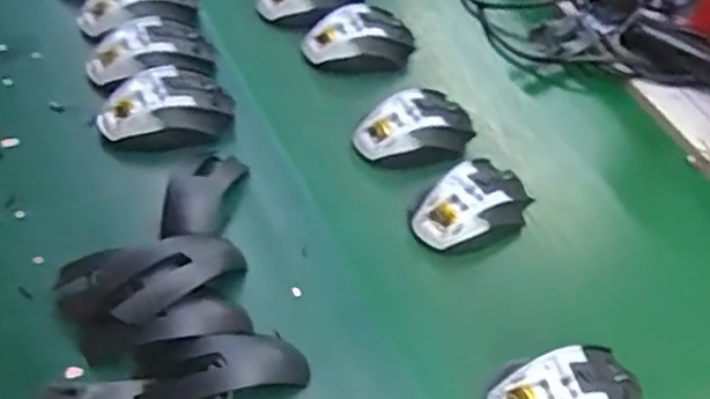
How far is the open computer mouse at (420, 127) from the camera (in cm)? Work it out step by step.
Endpoints: (351, 143), (471, 119)
Actual size: about 11.5 cm
Size in the image = sqrt((471 - 351)^2 + (143 - 119)^2) = 122 px
Focal length: about 790 px
Depth = focal length * actual size / size in the image = 790 * 11.5 / 122 = 74.5 cm
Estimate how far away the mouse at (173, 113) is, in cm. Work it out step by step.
Endpoints: (96, 116), (234, 108)
Actual size: about 12.2 cm
Size in the image = sqrt((234 - 96)^2 + (116 - 108)^2) = 138 px
Depth = focal length * actual size / size in the image = 790 * 12.2 / 138 = 69.8 cm
